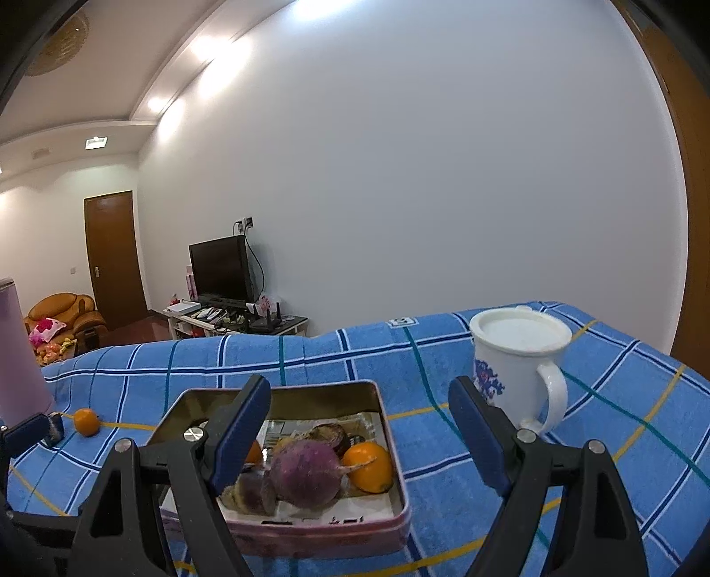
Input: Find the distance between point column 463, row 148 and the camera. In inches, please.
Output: I'd estimate 38.0 inches.
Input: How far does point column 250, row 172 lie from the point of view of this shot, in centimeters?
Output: Approximately 160.6 centimeters.
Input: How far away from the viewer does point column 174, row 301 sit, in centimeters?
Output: Maybe 216.6 centimeters.
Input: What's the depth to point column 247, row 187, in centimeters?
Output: Estimated at 165.2 centimeters.
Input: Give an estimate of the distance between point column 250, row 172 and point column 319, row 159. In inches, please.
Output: ~23.6 inches
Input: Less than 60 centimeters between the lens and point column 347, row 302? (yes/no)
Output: No.
